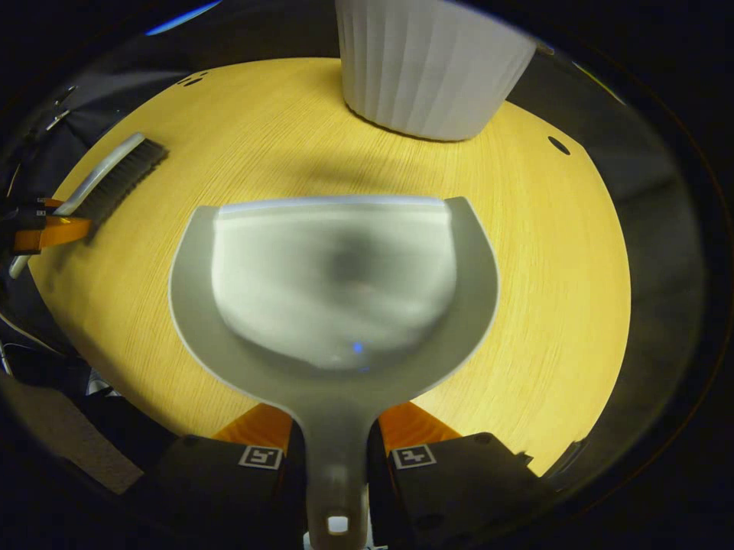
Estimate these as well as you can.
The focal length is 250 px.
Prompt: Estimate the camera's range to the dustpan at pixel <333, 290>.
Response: 0.161 m

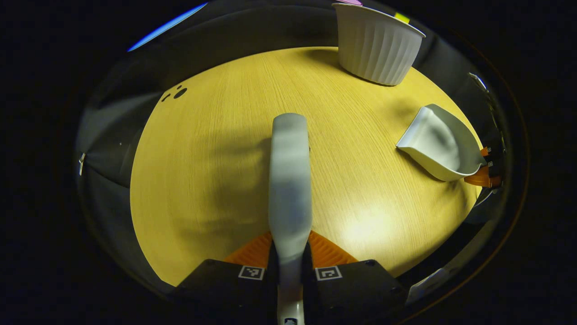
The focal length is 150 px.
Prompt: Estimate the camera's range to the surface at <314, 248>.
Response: 0.100 m

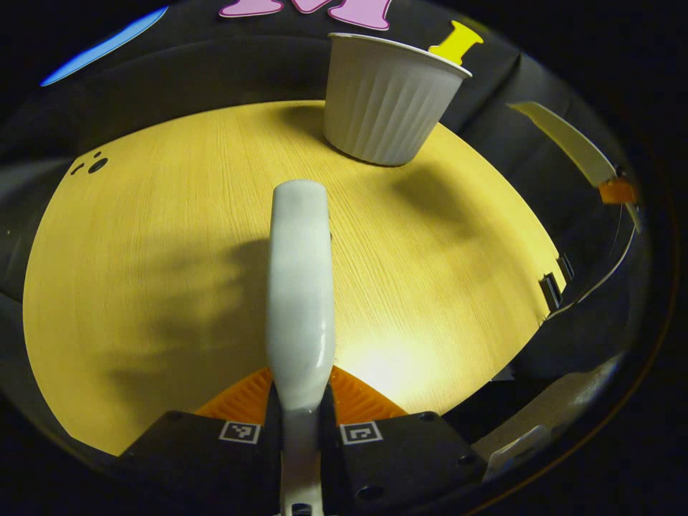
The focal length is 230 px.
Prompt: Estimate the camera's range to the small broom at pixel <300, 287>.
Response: 0.112 m

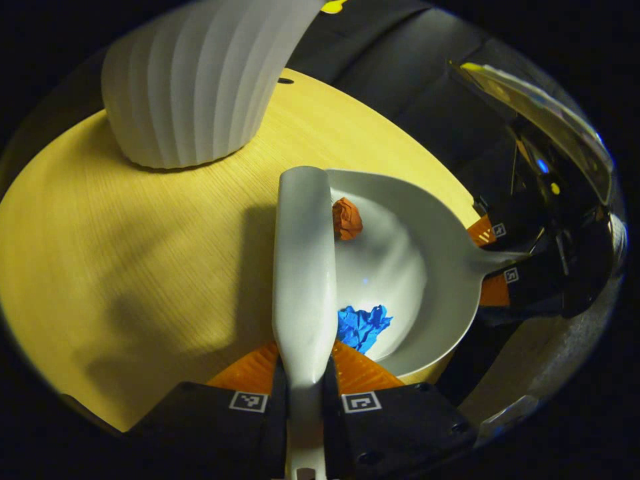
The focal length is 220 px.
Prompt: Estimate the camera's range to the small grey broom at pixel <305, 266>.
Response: 0.117 m

